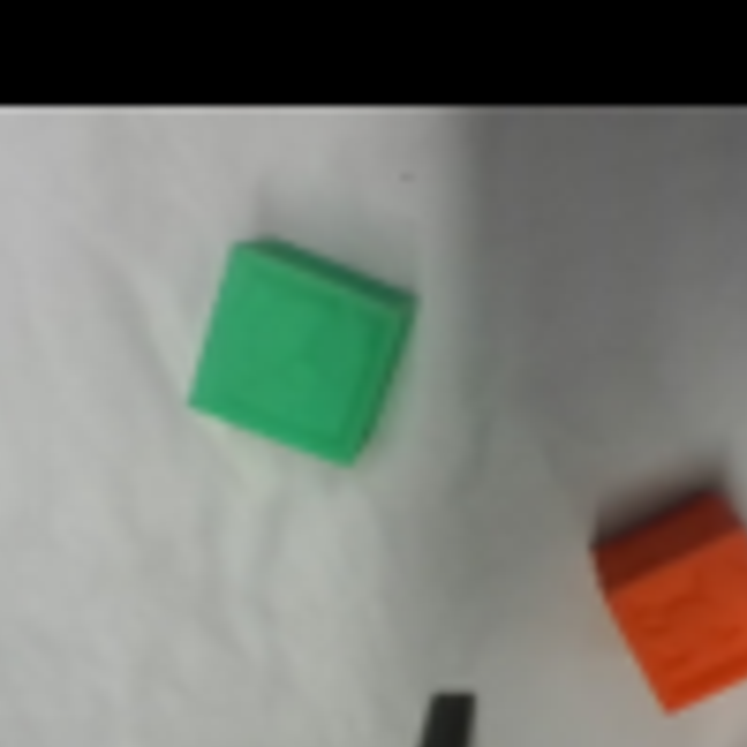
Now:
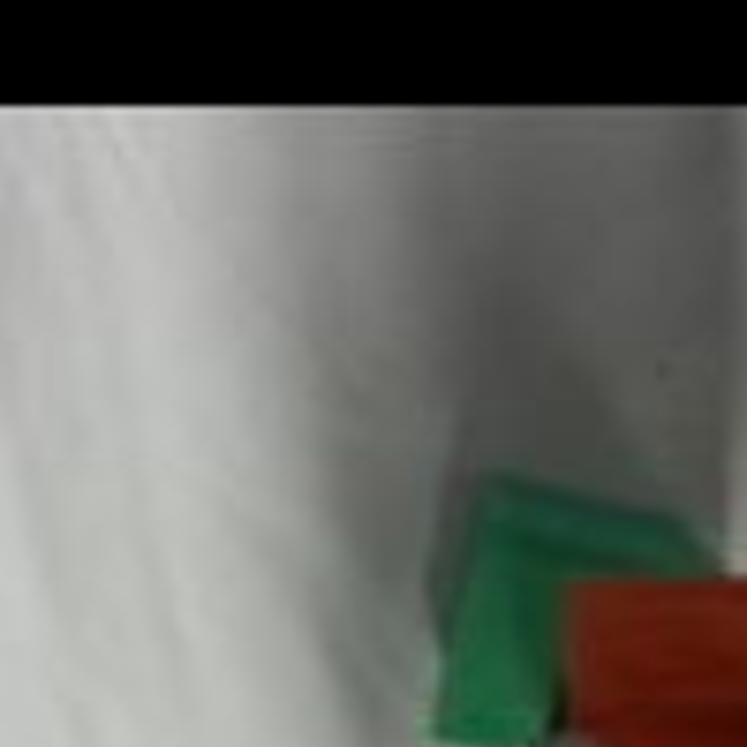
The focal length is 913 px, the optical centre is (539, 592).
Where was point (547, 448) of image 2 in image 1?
[321, 226]
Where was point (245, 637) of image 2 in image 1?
[85, 341]
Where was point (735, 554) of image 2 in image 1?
[458, 330]
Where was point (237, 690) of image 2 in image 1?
[77, 383]
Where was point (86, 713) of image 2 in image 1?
out of view
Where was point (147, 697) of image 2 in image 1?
[8, 379]
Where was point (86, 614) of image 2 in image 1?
out of view
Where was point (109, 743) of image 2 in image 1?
out of view
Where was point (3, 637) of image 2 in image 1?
out of view
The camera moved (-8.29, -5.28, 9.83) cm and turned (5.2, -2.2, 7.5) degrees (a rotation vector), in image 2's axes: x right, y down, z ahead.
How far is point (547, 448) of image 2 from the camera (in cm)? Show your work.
In image 1: (321, 226)
Lens distortion: small
With the camera's turn undone = (321, 226) rotated by (-5.2, 2.2, -7.5) degrees = (325, 349)
Shift in x = 325 - 547 = -222 px
Pixels from centre = 325 - 539 = -214 px
Depth = (focal length * move right - pixels from centre * move ahead) / shift = (913 * (-8.29) - (-214) * 9.83) / (-222) = (-7568.77 - (-2103.62)) / (-222) = -5465.15 / (-222) = 24.6 cm
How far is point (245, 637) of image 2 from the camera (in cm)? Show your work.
In image 1: (85, 341)
Lens distortion: small
With the camera's turn undone = (85, 341) rotated by (-5.2, 2.2, -7.5) degrees = (113, 488)
Shift in y = 488 - 637 = -149 px
Pixels from centre = 488 - 592 = -104 px
Depth = (focal length * move down - pixels from centre * move ahead) / shift = (913 * (-5.28) - (-104) * 9.83) / (-149) = (-4820.64 - (-1022.32)) / (-149) = -3798.32 / (-149) = 25.5 cm
